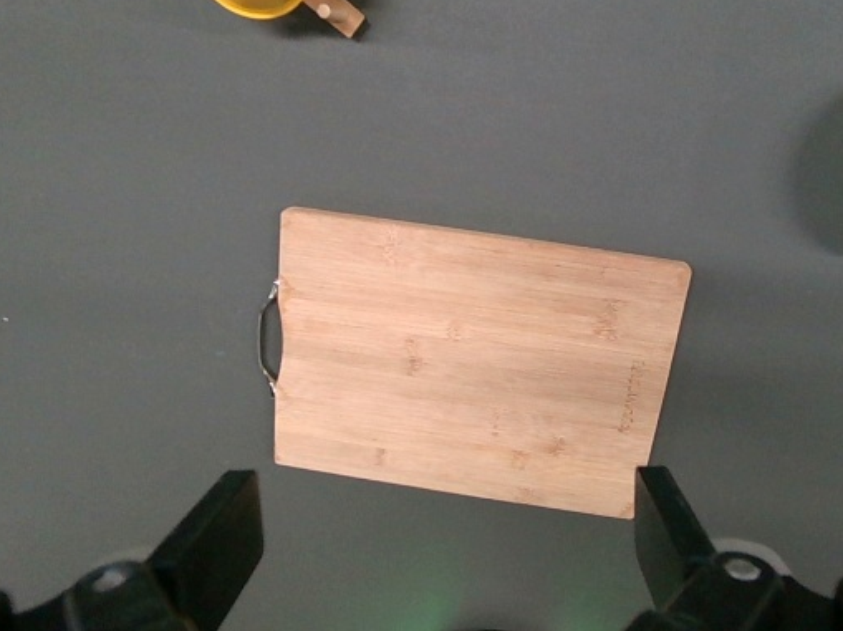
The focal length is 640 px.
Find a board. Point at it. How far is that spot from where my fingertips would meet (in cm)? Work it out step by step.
Where the fingertips would meet: at (449, 509), depth ≈ 16.4 cm
Board: at (457, 360), depth ≈ 54.0 cm
Forward = object depth - fingertip depth = 54.0 - 16.4 = 37.6 cm
Right of the fingertips ≈ -1.7 cm
Down from the fingertips ≈ 1.6 cm
Total distance = √(forward² + right² + down²) = √(37.6² + (-1.7)² + 1.6²) = 37.7 cm
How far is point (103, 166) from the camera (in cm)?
52.7
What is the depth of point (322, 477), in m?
0.59
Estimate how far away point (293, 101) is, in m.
0.50
